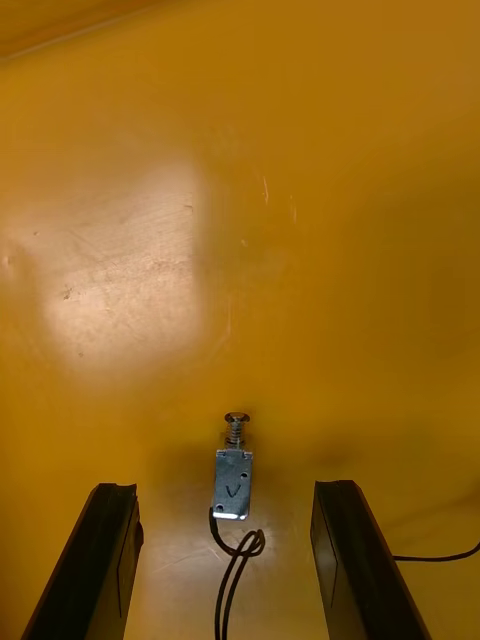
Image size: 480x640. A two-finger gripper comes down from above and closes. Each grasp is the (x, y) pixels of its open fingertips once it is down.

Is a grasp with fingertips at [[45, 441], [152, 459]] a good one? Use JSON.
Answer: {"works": false, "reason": "misses"}

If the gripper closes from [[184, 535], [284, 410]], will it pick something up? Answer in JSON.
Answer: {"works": false, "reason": "slips"}

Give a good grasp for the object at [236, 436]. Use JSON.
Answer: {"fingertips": [[178, 457], [293, 479]]}

